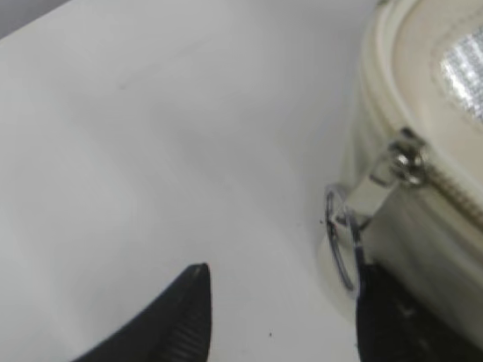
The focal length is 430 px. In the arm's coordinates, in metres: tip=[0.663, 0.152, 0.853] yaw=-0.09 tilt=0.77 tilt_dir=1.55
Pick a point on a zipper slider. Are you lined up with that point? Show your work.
Zipper slider: pixel (407, 162)
Going straight down, the gripper lands at: (293, 323)
Error right in the image ≈ 0.024 m
Error up in the image ≈ 0.019 m
Image right, in the arm's axes = (cos(yaw), sin(yaw)) = (cos(-0.09), sin(-0.09)) = (0.996, -0.090)
Image up, in the arm's axes = (-sin(yaw), cos(yaw)) = (0.090, 0.996)
Move = error right · image right + error up · image up = 0.024 · (0.996, -0.090) + 0.019 · (0.090, 0.996) = (0.026, 0.017) m
Target = tip + move = (0.663, 0.152) + (0.026, 0.017) = (0.689, 0.169) m
Distance to move = √(0.026² + 0.017²) = 0.031 m
Lined up (within 0.02 m)? 0.031 ≥ 0.02, so no
